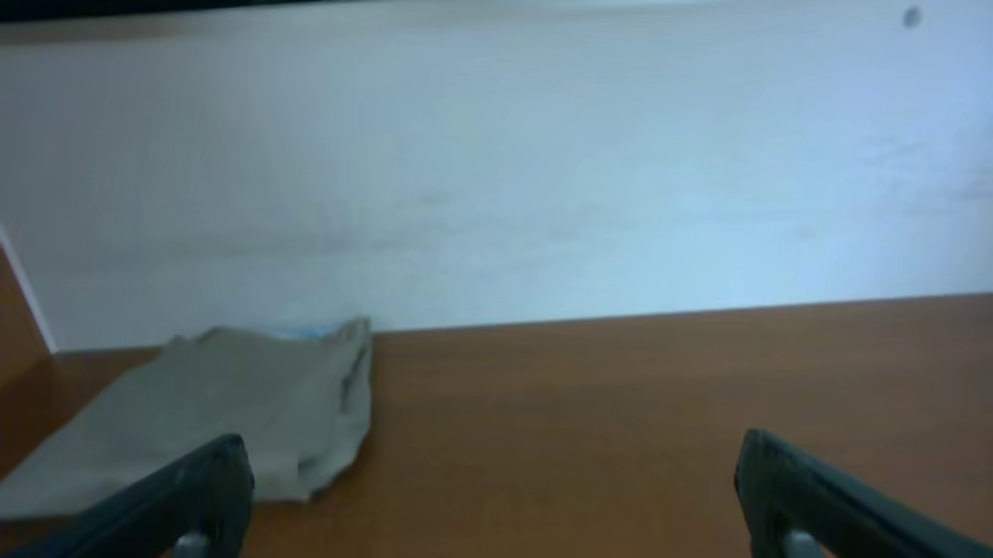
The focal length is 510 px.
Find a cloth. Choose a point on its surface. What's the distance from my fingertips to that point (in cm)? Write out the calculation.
Where the fingertips would meet: at (494, 458), depth ~ 9.5 cm
Cloth: at (259, 386), depth ~ 48.0 cm
Forward = object depth - fingertip depth = 48.0 - 9.5 = 38.5 cm
Right of the fingertips ~ -22.8 cm
Down from the fingertips ~ 6.8 cm
Distance = sqrt(forward**2 + right**2 + down**2) = sqrt(38.5**2 + (-22.8)**2 + 6.8**2) = 45.3 cm
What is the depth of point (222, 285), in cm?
63.3
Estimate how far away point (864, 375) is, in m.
0.501
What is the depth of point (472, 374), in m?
0.549
